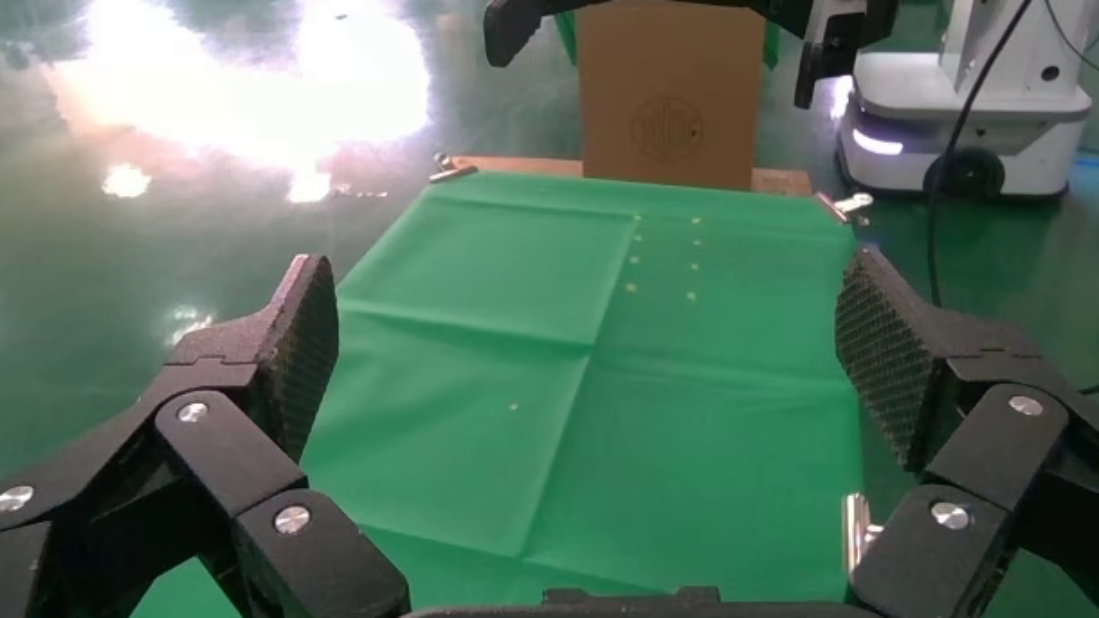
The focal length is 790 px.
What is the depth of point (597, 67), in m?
1.41
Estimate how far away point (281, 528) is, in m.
0.09
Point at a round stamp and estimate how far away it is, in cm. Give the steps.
Pixel: (667, 128)
Edge pixels: (631, 127), (703, 127)
Span in pixels = 703 - 631 = 72 px
Actual span: about 13.2 cm
Depth = focal length * actual span / span in pixels = 790 * 13.2 / 72 = 144.8 cm
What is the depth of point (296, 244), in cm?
203.9
